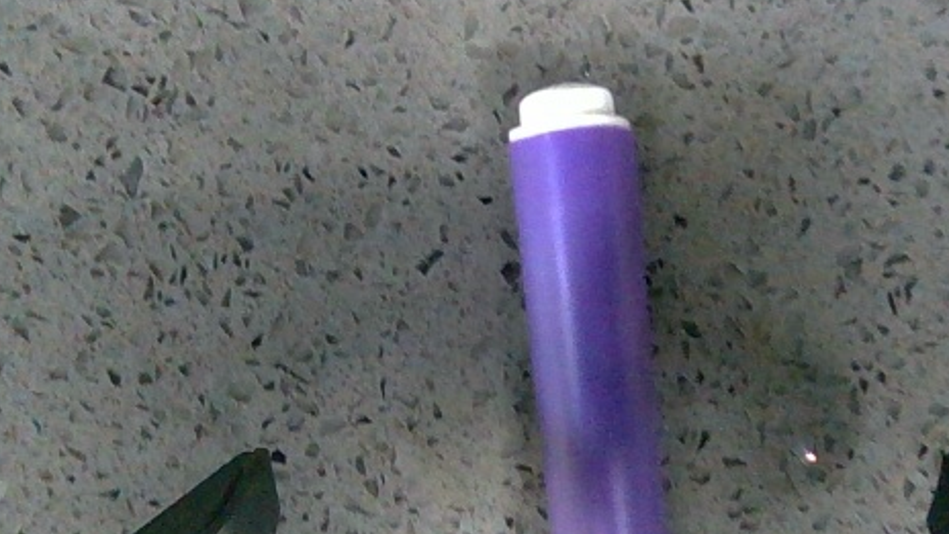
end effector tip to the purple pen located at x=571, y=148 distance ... 0.04 m.
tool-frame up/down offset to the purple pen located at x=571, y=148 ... 0.04 m up.
